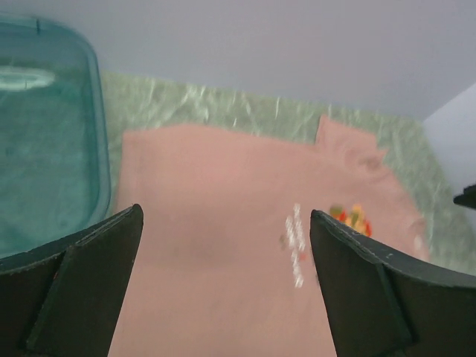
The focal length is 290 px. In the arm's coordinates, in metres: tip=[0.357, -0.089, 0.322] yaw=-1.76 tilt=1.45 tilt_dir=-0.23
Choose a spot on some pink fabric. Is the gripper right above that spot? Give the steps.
Pink fabric: at (216, 289)
Going straight down, the gripper lands at: (151, 304)
Gap right in the image ≈ 0.090 m
Gap up in the image ≈ 0.026 m
Image right, in the arm's axes = (cos(yaw), sin(yaw)) = (cos(-1.76), sin(-1.76)) = (-0.188, -0.982)
Image up, in the arm's axes = (-sin(yaw), cos(yaw)) = (0.982, -0.188)
Move = gap right × image right + gap up × image up = 0.090 × (-0.188, -0.982) + 0.026 × (0.982, -0.188) = (0.009, -0.093) m
Goal = tip + move = (0.357, -0.089) + (0.009, -0.093) = (0.366, -0.182) m
Distance to move = √(0.009² + (-0.093)²) = 0.093 m
Lined up (within 0.02 m)? 0.093 ≥ 0.02, so no
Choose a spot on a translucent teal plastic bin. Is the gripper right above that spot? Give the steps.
Translucent teal plastic bin: at (55, 181)
Going straight down, the gripper lands at: (151, 304)
Gap right in the image ≈ -0.163 m
Gap up in the image ≈ 0.152 m
Image right, in the arm's axes = (cos(yaw), sin(yaw)) = (cos(-1.76), sin(-1.76)) = (-0.188, -0.982)
Image up, in the arm's axes = (-sin(yaw), cos(yaw)) = (0.982, -0.188)
Move = gap right × image right + gap up × image up = -0.163 × (-0.188, -0.982) + 0.152 × (0.982, -0.188) = (0.180, 0.131) m
Goal = tip + move = (0.357, -0.089) + (0.180, 0.131) = (0.537, 0.042) m
Distance to move = √(0.180² + 0.131²) = 0.223 m
Lined up (within 0.02 m)? 0.223 ≥ 0.02, so no
